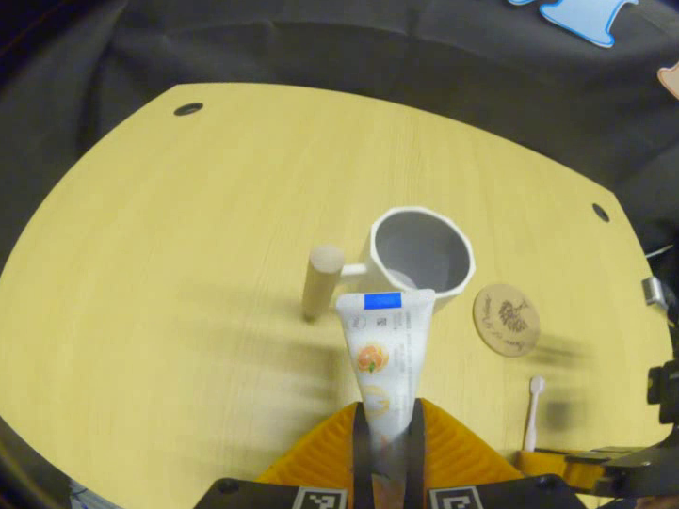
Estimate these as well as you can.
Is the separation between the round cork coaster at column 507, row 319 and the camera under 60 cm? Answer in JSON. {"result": true}
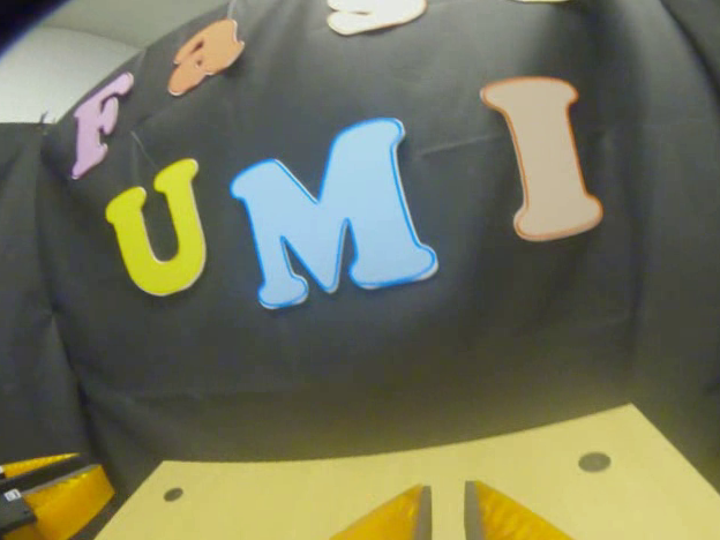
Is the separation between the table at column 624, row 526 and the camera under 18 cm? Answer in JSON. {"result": false}
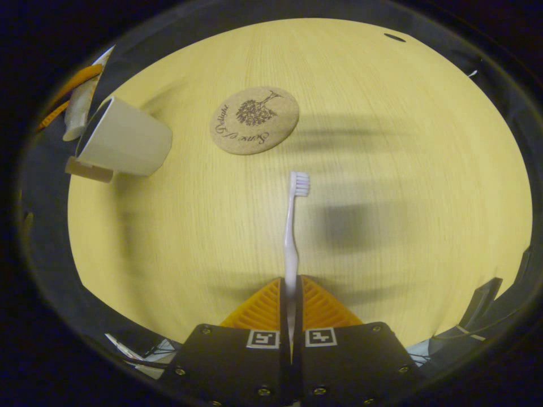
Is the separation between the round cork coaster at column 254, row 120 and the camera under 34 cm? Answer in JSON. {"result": true}
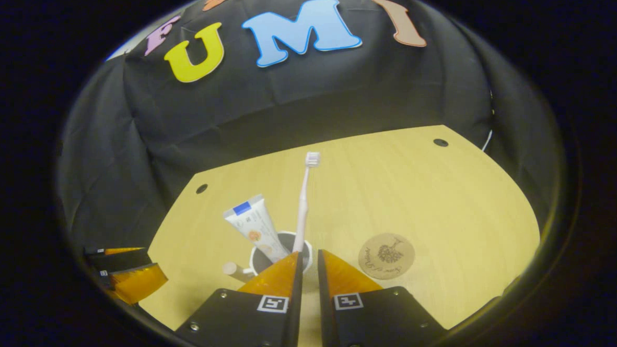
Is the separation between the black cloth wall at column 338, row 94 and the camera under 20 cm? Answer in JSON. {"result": false}
